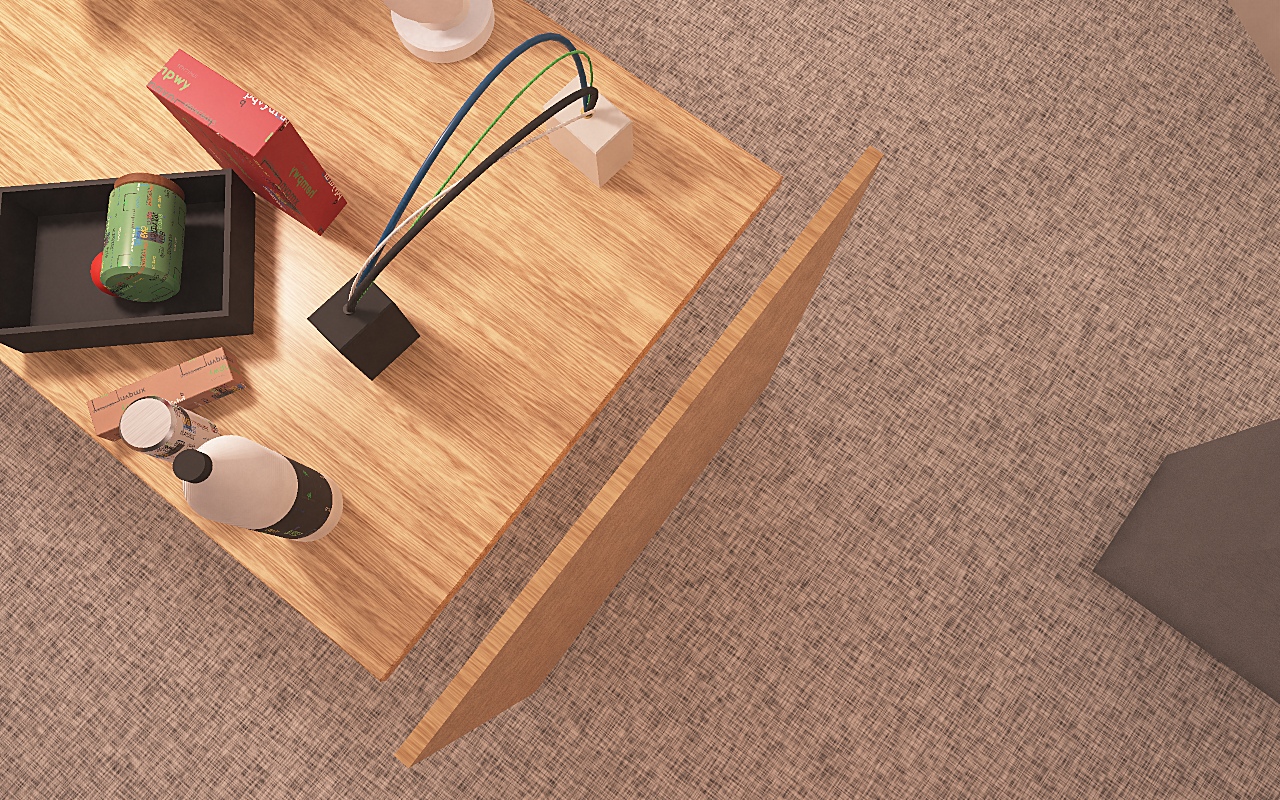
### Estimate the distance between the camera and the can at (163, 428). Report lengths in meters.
approx. 1.059 meters

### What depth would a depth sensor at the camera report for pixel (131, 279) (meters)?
approx. 1.111 meters

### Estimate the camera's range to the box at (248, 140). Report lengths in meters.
approx. 1.039 meters

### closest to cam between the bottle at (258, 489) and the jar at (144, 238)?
the bottle

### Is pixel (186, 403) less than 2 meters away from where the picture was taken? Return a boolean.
true

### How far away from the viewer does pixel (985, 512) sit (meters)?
approx. 2.061 meters

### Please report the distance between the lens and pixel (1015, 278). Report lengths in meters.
approx. 2.191 meters

